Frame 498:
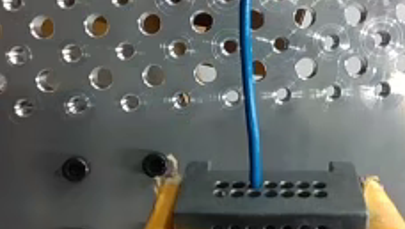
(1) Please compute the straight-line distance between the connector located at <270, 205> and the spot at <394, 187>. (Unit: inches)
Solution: 4.7 in
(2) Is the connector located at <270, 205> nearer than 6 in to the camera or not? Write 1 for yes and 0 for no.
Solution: 1
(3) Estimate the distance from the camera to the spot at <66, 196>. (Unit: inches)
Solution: 8.6 in
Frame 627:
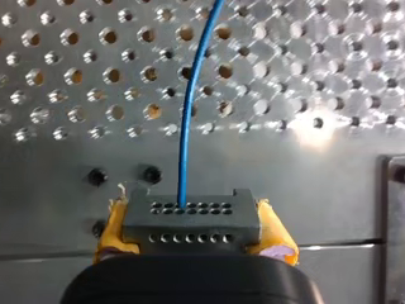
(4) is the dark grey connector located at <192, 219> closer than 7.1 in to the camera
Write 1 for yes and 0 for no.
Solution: 1
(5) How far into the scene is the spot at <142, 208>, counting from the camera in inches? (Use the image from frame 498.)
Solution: 8.6 in
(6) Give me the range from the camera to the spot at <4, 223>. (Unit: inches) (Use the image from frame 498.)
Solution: 8.7 in
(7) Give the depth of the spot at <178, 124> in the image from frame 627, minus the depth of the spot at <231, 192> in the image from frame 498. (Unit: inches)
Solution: 3.6 in
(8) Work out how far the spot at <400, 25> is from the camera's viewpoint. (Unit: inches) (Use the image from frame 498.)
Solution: 8.0 in
